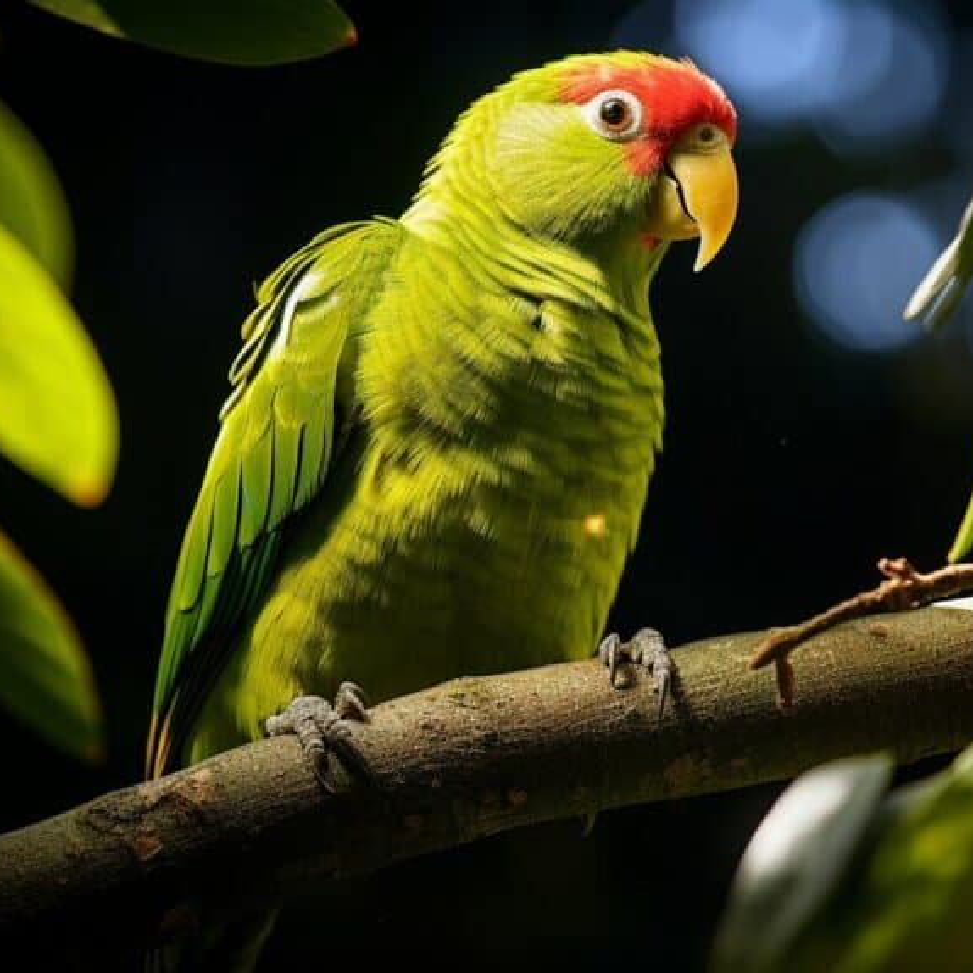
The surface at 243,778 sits 20 inches from the camera.
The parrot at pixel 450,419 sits 26 inches from the camera.
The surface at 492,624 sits 26 inches from the camera.
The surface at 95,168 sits 29 inches from the camera.
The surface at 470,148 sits 28 inches from the camera.
